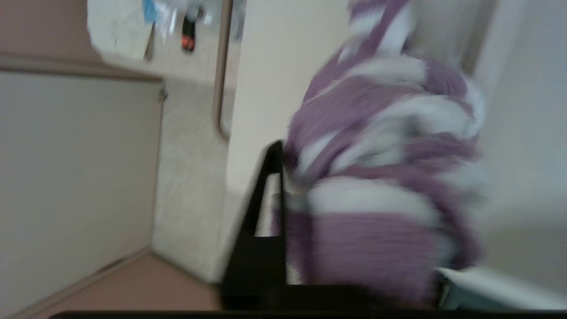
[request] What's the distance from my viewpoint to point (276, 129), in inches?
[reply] In camera coordinates, point (276, 129) has a depth of 12.7 in.
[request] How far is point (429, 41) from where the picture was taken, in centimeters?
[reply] Along the camera's viewing axis, point (429, 41) is 23.7 cm out.
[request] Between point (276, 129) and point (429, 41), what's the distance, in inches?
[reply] Point (429, 41) lies at a distance from point (276, 129) of about 6.6 in.
